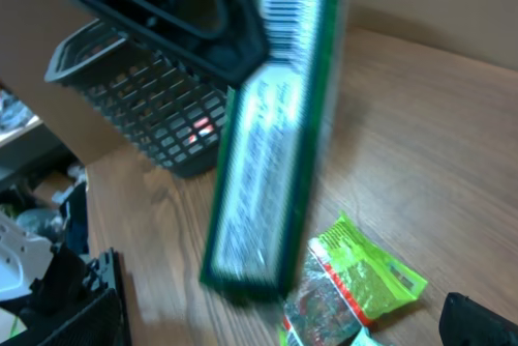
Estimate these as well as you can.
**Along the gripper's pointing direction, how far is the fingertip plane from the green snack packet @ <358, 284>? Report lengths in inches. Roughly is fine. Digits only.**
9

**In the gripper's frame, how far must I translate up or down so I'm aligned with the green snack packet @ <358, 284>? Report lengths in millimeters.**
down by 184

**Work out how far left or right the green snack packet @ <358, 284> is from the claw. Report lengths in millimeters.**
right by 86

